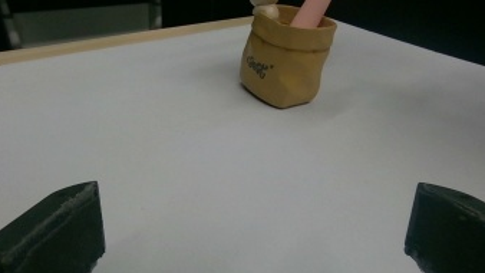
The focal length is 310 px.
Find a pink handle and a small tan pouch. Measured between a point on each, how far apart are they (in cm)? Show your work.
Pink handle: pixel (307, 17), depth: about 28.4 cm
Small tan pouch: pixel (286, 51), depth: about 27.3 cm
Offset across the image: about 4.1 cm
Depth offset = 28.4 - 27.3 = 1.1 cm
Distance = sqrt(offset across the image^2 + depth offset^2) = sqrt(4.1^2 + 1.1^2) = 4.2 cm
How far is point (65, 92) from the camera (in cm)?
28.6
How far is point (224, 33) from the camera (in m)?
0.481
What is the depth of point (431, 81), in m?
0.427
